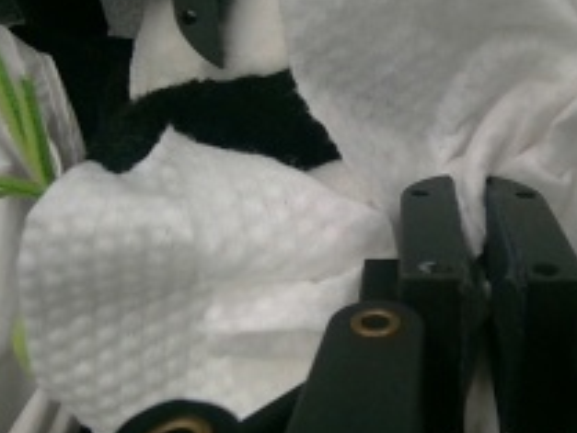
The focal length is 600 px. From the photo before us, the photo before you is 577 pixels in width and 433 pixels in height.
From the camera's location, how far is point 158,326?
121 mm

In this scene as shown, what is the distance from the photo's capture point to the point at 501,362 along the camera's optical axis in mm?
83

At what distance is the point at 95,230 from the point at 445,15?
72 mm

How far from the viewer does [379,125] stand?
0.122 m

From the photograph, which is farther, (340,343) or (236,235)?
(236,235)

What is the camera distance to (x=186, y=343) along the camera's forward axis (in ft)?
0.402

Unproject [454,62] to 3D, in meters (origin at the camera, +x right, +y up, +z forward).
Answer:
(0.032, 0.030, 0.110)

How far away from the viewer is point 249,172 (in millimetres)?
123

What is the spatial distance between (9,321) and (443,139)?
0.253 meters

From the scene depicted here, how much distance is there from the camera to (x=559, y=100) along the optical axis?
0.341 feet

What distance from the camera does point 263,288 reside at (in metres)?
0.117

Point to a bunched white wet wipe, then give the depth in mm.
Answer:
[470,70], 110 mm

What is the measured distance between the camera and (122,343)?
12.2 cm

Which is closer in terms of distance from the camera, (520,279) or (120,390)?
(520,279)

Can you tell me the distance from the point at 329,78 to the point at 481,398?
0.066 metres

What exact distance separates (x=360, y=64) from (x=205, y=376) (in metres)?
0.067

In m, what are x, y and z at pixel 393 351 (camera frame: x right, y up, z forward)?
(0.012, -0.015, 0.066)

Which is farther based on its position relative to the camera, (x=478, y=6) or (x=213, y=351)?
(x=213, y=351)
